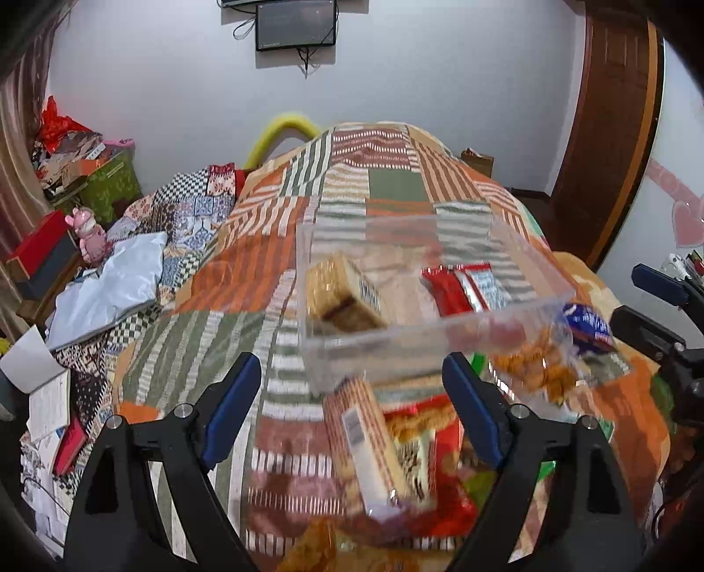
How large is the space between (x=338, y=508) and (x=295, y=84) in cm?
158.5

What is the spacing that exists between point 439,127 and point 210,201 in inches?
54.74

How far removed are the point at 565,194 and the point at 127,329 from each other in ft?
8.742

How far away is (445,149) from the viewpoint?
71.7 centimetres

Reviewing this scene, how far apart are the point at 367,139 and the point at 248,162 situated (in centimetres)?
107.4

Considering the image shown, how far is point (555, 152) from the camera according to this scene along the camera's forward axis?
1604 mm

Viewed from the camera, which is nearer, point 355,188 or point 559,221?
point 355,188

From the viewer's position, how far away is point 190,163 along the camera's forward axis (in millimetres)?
1275

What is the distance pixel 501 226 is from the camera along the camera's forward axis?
0.302 metres

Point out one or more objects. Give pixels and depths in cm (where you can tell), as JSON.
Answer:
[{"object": "wooden door", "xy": [607, 132]}, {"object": "patchwork quilt", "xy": [392, 189], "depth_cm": 47.7}, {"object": "tan cracker pack", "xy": [339, 293], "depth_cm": 20.0}, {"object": "pink toy", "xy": [90, 236]}, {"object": "clear plastic bin", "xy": [440, 348]}, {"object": "red snack bag", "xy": [462, 286], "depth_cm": 27.1}]

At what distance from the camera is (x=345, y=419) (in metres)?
0.166

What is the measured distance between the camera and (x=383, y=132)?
0.599m

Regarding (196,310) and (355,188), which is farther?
(355,188)

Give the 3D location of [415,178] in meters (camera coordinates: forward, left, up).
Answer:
(0.504, -0.125, 0.211)

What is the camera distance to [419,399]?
0.662 feet

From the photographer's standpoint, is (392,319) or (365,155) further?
(365,155)

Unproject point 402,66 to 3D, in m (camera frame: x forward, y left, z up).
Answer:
(1.122, -0.278, 1.208)

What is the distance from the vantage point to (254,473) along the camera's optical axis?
0.509ft
